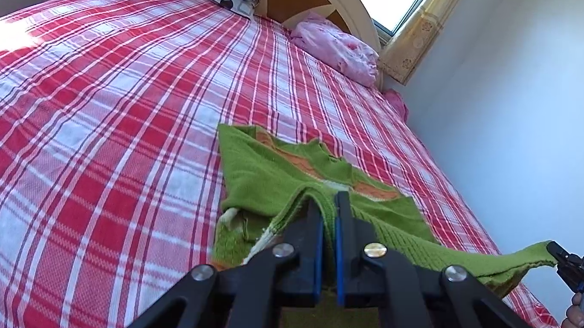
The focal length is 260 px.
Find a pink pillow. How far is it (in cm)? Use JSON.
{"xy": [342, 52], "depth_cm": 143.5}
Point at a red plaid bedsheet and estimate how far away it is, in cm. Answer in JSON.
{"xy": [117, 86], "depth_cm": 30.8}
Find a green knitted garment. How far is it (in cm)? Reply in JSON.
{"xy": [269, 175], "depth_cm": 33.9}
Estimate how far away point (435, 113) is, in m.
2.25
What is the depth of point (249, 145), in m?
0.37
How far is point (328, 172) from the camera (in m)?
0.46
